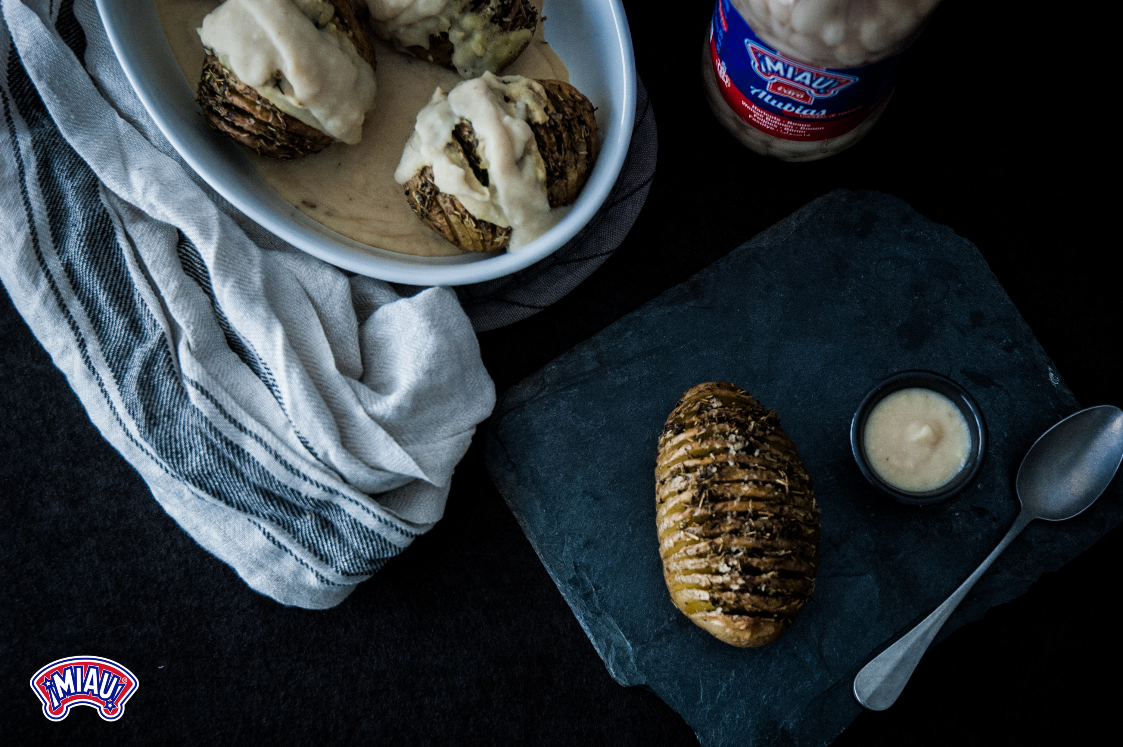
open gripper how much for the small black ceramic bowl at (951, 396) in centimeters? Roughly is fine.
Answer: 6 cm
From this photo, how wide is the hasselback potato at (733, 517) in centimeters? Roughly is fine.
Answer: 6 cm
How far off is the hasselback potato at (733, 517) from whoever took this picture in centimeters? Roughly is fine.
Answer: 37 cm
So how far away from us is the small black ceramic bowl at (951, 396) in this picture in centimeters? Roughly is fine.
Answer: 41 cm
